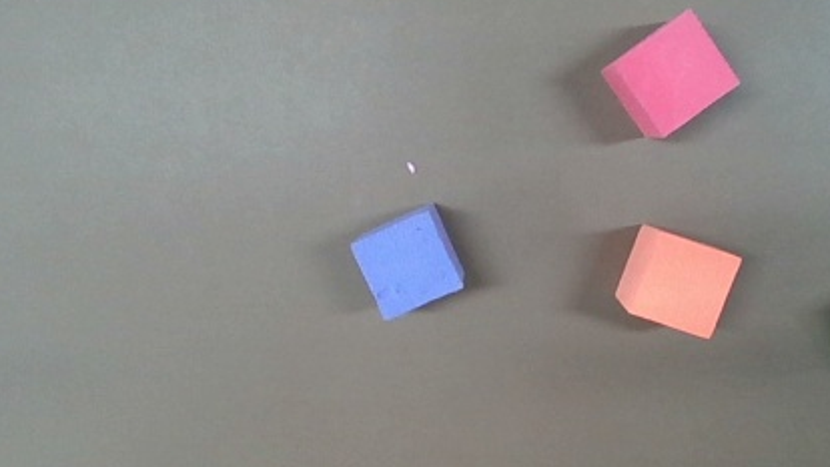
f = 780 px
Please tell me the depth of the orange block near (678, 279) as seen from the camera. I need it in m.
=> Around 0.528 meters.
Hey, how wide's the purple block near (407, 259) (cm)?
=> Something like 6.3 centimeters.
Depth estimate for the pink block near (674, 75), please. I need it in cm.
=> Depth: 50.5 centimeters.
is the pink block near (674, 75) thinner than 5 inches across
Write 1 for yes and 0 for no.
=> 1
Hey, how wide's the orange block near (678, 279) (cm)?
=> Approximately 6.9 centimeters.
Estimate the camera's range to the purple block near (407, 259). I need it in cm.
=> Maybe 53.8 centimeters.
